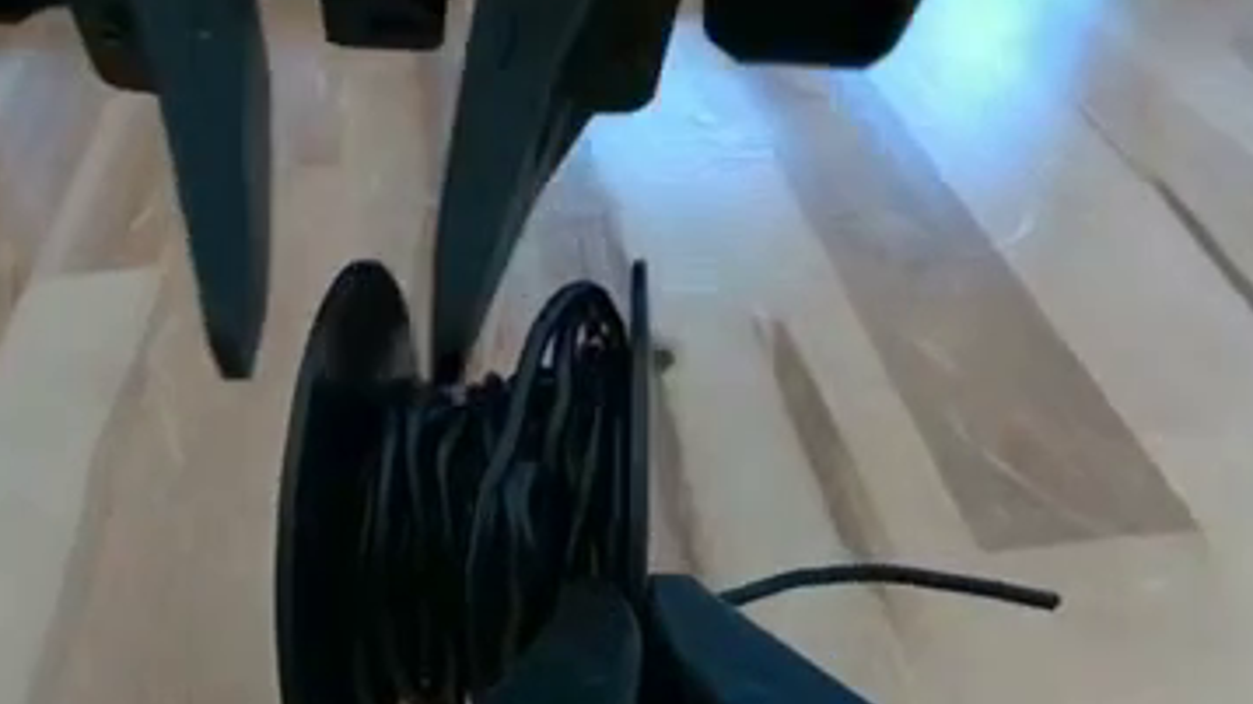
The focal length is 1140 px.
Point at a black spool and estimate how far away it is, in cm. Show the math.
Pixel: (467, 492)
Opposite edges: (278, 549), (645, 549)
Size in pixels = 645 - 278 = 367 px
True size: about 3.8 cm
Distance from the camera = focal length * true size / size in pixels = 1140 * 3.8 / 367 = 11.8 cm
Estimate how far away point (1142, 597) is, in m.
0.21
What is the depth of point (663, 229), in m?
0.32
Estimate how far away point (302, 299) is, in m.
0.30
